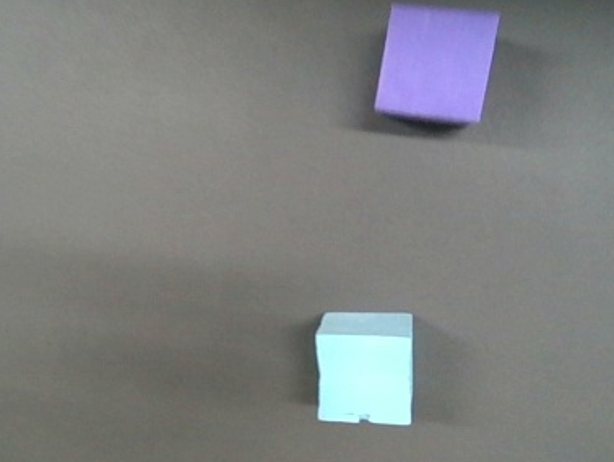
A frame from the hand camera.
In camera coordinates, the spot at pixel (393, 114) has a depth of 40.5 centimeters.
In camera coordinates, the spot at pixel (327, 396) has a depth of 40.3 centimeters.
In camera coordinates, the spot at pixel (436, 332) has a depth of 45.8 centimeters.
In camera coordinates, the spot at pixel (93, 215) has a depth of 48.2 centimeters.
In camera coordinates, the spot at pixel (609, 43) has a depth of 42.1 centimeters.
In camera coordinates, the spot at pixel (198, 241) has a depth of 47.3 centimeters.
